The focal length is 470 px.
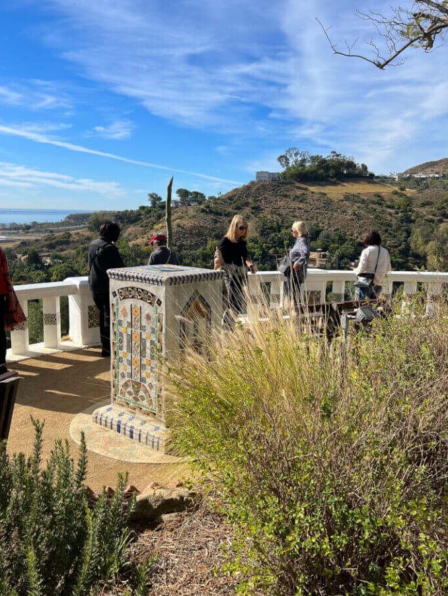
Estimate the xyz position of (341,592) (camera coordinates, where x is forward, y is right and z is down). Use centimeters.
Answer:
(158, 40, 100)

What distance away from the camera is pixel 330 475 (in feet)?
5.17

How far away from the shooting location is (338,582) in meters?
1.59

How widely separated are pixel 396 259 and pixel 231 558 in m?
7.20

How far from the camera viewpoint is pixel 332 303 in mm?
4303

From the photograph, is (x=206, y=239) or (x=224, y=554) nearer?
(x=224, y=554)

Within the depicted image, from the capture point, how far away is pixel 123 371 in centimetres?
372

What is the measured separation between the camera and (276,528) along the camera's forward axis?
1.52 meters

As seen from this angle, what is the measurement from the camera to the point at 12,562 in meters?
1.39

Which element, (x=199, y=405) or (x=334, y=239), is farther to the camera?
(x=334, y=239)

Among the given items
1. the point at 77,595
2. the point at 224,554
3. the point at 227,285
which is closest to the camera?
the point at 77,595

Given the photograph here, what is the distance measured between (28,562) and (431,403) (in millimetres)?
1809

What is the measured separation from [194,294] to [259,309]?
497mm

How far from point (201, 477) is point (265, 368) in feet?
2.09

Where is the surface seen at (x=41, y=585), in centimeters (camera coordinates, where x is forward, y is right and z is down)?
(129, -50, 79)

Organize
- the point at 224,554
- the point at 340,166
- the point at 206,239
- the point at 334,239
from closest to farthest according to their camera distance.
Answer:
the point at 224,554, the point at 334,239, the point at 206,239, the point at 340,166

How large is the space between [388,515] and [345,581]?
1.00 feet

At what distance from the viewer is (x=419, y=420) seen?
2.02 metres

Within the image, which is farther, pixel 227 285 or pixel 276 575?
pixel 227 285

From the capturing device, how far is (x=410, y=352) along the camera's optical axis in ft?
9.67

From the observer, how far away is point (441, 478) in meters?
1.77

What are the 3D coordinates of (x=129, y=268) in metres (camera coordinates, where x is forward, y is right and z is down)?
(3.70, -0.75, -0.23)

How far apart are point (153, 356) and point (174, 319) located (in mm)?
339
